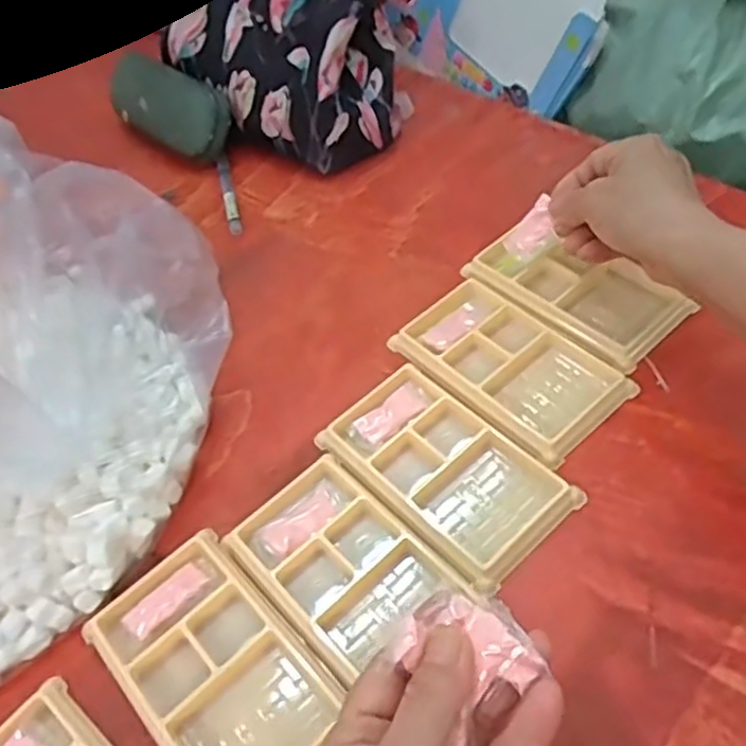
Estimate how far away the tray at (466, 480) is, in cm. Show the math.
Edge pixels: (364, 395), (535, 547)
True size ≈ 13.0 cm
Size in pixels = sqrt((535 - 364)^2 + (547 - 395)^2) = 229 px
Focal length ≈ 720 px
Distance from the camera = focal length * true size / size in pixels = 720 * 13.0 / 229 = 40.9 cm
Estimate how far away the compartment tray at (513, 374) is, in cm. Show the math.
Edge pixels: (429, 306), (594, 429)
True size ≈ 12.9 cm
Size in pixels = sqrt((594 - 429)^2 + (429 - 306)^2) = 206 px
Distance from the camera = focal length * true size / size in pixels = 720 * 12.9 / 206 = 45.1 cm
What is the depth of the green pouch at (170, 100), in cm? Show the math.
Edge pixels: (111, 79), (227, 136)
True size ≈ 11.4 cm
Size in pixels = sqrt((227 - 111)^2 + (136 - 79)^2) = 129 px
Distance from the camera = focal length * true size / size in pixels = 720 * 11.4 / 129 = 63.6 cm
